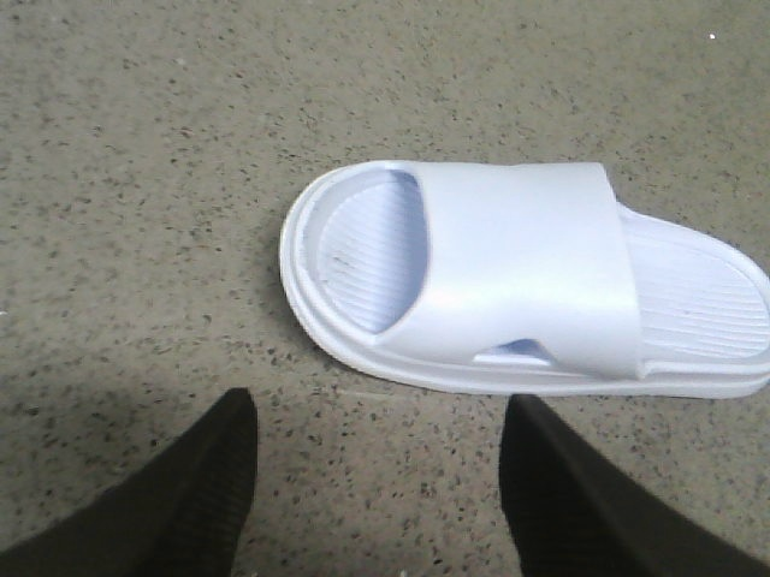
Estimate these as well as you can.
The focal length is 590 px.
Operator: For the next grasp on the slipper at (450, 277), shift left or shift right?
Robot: The slipper at (450, 277) lies to the gripper's right.
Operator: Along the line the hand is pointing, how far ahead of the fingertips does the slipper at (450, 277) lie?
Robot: The forward distance from the fingertips along the approach axis to the slipper at (450, 277) is 3.7 in.
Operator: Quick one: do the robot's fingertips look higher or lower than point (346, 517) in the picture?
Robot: In the picture, the robot's fingertips appear higher than point (346, 517).
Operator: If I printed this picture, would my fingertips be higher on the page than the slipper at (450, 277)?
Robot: No.
